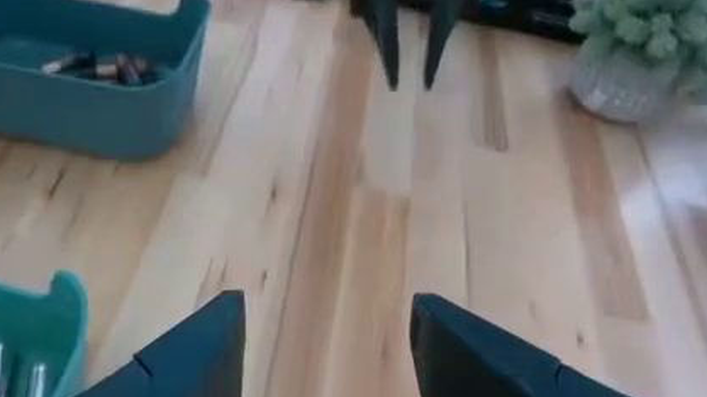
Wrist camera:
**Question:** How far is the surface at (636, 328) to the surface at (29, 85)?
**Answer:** 41.9 centimeters

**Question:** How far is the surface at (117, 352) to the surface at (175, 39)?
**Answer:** 26.7 centimeters

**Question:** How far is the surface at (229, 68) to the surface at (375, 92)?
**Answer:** 12.4 centimeters

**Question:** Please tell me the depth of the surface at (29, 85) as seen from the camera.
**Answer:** 32.8 centimeters

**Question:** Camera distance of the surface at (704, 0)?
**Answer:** 49.9 centimeters

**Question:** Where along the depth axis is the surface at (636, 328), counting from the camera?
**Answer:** 37.4 centimeters

